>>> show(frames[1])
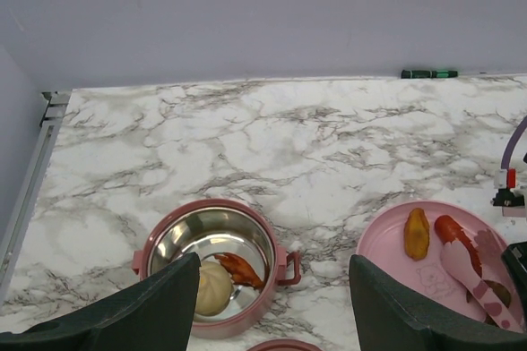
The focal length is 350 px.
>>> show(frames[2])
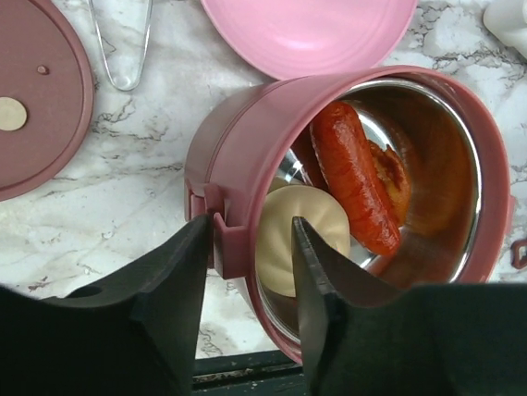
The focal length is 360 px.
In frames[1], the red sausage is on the right.
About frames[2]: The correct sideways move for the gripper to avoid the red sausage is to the left.
